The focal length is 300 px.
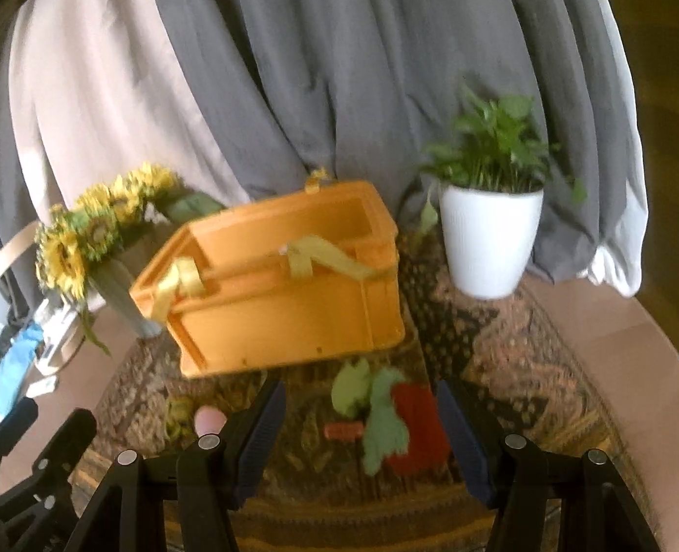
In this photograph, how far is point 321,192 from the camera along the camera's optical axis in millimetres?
416

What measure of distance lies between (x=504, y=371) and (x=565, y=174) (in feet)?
0.914

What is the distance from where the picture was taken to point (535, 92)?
0.284 metres

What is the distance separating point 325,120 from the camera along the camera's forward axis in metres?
0.424

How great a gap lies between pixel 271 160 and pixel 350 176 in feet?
0.424

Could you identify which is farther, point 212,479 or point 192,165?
point 192,165

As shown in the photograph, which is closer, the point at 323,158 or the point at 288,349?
the point at 288,349

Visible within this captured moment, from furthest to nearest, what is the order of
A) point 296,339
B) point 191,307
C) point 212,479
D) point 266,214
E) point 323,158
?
point 323,158 > point 266,214 > point 296,339 > point 191,307 > point 212,479

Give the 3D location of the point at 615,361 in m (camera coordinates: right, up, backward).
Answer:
(0.330, -0.095, -0.236)

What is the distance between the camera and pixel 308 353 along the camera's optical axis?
33.7cm

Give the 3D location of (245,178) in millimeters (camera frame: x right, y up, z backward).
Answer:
(-182, 190, -544)

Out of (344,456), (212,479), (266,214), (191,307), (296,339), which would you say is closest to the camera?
(212,479)

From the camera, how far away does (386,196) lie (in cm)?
46.4

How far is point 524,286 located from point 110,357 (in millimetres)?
711

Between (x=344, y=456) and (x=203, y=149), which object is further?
(x=203, y=149)

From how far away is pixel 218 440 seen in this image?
71 millimetres

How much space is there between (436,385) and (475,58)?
0.416 meters

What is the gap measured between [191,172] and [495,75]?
495mm

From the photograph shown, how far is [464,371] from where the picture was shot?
290mm

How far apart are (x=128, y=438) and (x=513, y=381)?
47.0 cm

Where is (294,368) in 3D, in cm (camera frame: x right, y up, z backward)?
(-5.3, -10.8, -33.9)

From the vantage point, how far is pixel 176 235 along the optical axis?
1.304ft

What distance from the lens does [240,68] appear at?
342mm
